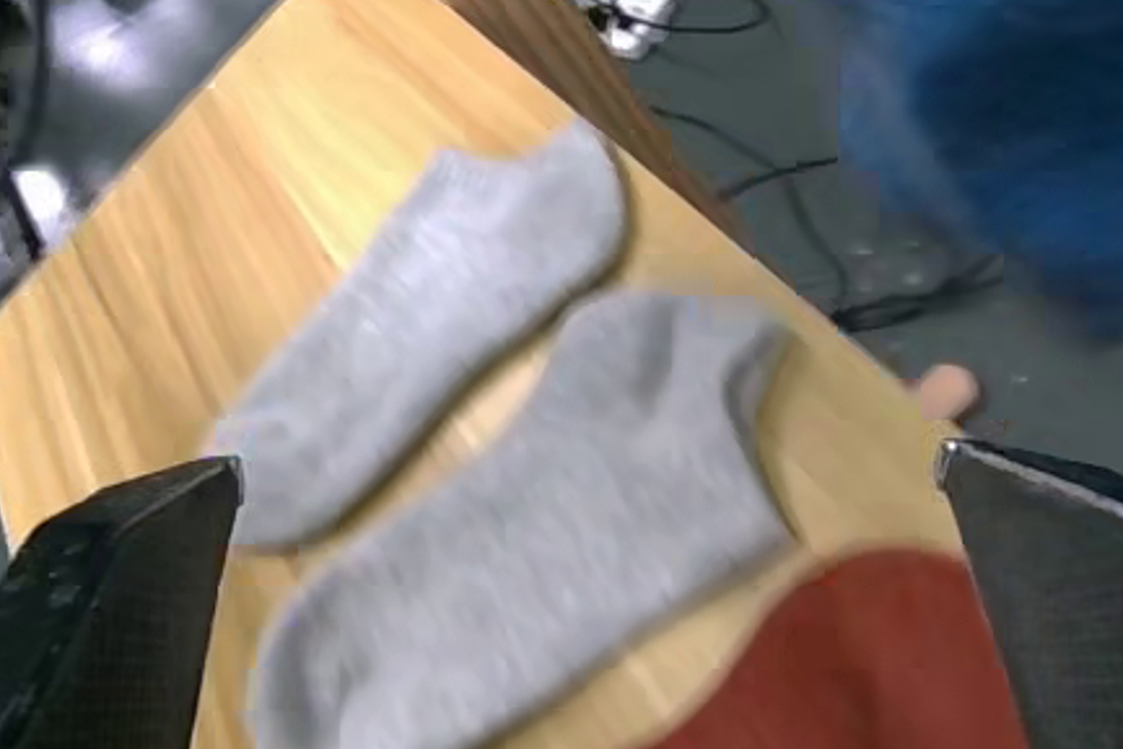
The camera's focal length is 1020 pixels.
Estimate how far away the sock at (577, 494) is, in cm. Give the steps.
Actual span: about 18.2 cm
Edge pixels: (249, 712), (774, 364)
Apparent span = sqrt((774 - 249)^2 + (712 - 364)^2) = 630 px
Distance = focal length * actual span / apparent span = 1020 * 18.2 / 630 = 29.5 cm
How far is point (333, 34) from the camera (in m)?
0.49
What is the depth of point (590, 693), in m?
0.28
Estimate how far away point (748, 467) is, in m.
0.27
